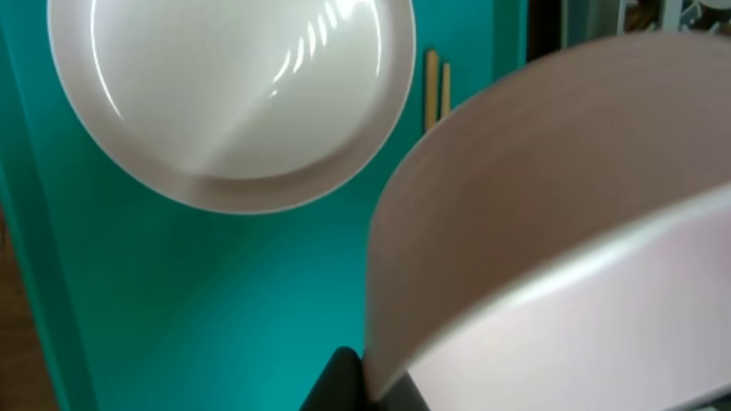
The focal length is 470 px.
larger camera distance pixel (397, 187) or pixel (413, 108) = pixel (413, 108)
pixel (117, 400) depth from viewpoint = 0.303m
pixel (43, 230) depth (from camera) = 0.262m
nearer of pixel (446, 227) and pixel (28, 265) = pixel (446, 227)
